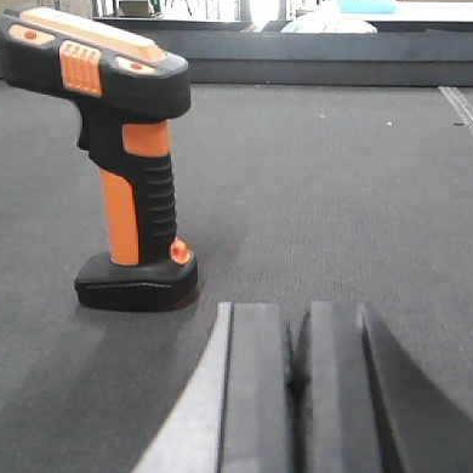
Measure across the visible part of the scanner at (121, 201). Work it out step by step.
Actual span ≈ 18.0 cm
Edge pixels: (84, 18), (144, 310)
Apparent span = √((144 - 84)² + (310 - 18)²) = 298 px
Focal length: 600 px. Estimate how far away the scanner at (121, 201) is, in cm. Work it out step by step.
Depth = focal length · actual span / apparent span = 600 · 18.0 / 298 = 36.2 cm
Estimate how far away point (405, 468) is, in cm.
6.7
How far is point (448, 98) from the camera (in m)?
0.874
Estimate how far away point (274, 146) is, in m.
0.683
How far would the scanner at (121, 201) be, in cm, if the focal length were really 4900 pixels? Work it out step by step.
Depth = focal length · actual span / apparent span = 4900 · 18.0 / 298 = 296.0 cm
